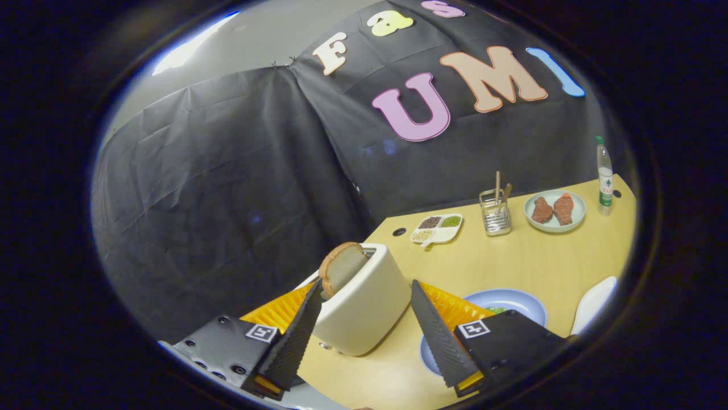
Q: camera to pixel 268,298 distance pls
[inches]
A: around 25.1 inches
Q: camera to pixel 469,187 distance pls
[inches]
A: around 28.2 inches
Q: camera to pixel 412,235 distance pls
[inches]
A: around 24.5 inches
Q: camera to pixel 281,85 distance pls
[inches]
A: around 30.0 inches
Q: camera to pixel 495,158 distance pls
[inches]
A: around 23.2 inches
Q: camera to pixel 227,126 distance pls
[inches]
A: around 22.8 inches
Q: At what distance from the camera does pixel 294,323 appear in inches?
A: around 3.1 inches
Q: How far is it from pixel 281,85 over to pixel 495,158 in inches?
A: around 47.5 inches
